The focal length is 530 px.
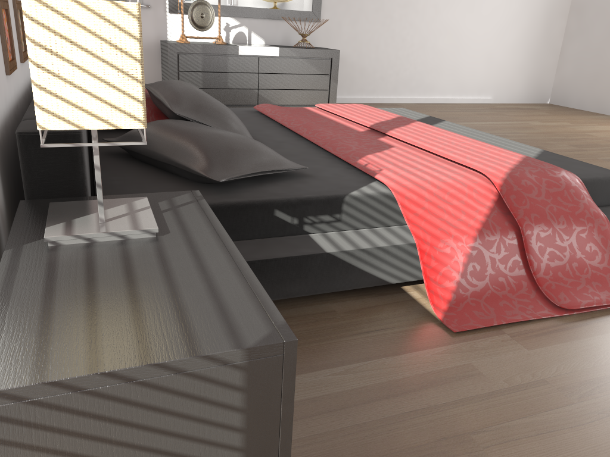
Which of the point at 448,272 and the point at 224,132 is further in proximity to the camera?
the point at 224,132

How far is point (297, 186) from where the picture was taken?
5.90 ft

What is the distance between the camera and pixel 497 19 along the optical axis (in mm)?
6513

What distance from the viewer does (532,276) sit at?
1789mm

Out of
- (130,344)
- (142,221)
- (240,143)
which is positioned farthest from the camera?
(240,143)

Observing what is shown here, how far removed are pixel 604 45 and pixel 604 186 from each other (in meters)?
5.31

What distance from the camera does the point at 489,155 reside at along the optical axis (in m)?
2.20

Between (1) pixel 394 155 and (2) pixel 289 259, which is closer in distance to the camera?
(2) pixel 289 259

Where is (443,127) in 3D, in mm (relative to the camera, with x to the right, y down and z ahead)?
(813, -596, 3102)

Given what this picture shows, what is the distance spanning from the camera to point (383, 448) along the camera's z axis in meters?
1.11

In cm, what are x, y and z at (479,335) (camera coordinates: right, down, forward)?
(51, 31, 156)

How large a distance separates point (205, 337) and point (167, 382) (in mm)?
77

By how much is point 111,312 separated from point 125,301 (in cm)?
3

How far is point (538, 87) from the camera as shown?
23.4 feet

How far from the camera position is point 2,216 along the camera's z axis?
1.21 meters

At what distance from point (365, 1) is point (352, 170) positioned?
175 inches

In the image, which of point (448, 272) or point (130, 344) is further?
point (448, 272)

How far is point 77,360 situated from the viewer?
2.14ft

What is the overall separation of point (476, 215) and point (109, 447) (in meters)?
1.45

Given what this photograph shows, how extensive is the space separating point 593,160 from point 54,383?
165 inches

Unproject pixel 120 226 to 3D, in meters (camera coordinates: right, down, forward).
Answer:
(-0.35, 0.00, 1.01)

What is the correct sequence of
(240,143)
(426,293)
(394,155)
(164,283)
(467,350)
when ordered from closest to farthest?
(164,283) → (467,350) → (426,293) → (240,143) → (394,155)

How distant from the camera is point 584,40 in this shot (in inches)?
263
